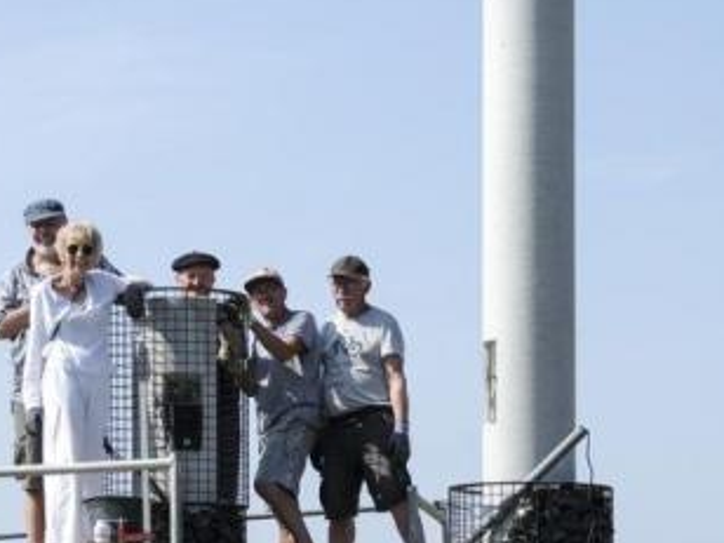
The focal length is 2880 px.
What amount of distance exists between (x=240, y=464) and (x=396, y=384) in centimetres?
106

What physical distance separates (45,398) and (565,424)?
3.25 m

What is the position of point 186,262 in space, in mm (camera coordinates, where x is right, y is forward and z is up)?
(-1019, 16792, 56)

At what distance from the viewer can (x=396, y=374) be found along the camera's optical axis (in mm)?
17236

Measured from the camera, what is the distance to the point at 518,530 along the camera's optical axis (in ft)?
56.3

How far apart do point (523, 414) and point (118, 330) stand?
2552 mm

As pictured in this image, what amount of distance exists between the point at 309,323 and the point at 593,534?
2.12m

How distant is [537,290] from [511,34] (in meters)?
1.58

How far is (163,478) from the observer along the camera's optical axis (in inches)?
643

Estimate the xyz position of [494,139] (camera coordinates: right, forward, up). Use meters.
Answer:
(0.80, 17.65, 0.80)

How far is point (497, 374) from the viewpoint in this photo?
686 inches

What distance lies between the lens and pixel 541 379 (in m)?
17.4

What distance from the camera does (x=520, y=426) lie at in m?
17.4

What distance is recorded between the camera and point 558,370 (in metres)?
17.4

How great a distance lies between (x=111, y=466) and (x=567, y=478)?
3.18 m

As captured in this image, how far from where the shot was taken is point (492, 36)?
17.7 meters

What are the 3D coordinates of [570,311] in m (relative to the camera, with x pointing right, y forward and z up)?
(1.26, 17.56, -0.24)

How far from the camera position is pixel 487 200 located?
17631 mm
